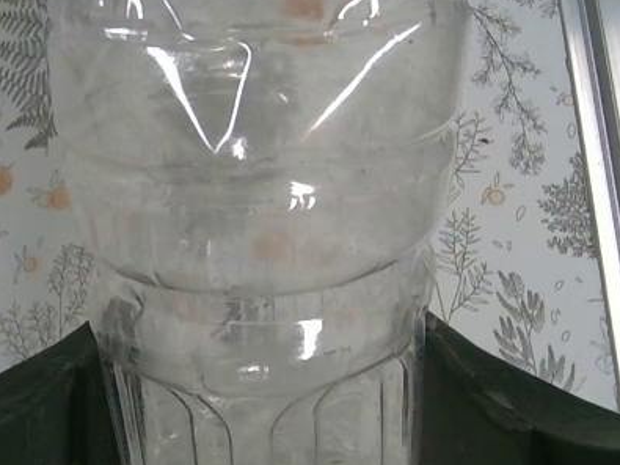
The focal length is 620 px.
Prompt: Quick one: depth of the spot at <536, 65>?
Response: Approximately 13.2 in

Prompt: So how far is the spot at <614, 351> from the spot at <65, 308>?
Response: Approximately 11.3 in

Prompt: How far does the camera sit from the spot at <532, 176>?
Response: Approximately 12.8 in

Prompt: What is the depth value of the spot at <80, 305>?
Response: Approximately 13.4 in

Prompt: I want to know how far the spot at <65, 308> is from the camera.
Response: Approximately 13.4 in

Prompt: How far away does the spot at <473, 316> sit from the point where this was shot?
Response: Approximately 12.4 in

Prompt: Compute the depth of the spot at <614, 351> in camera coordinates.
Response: Approximately 12.0 in

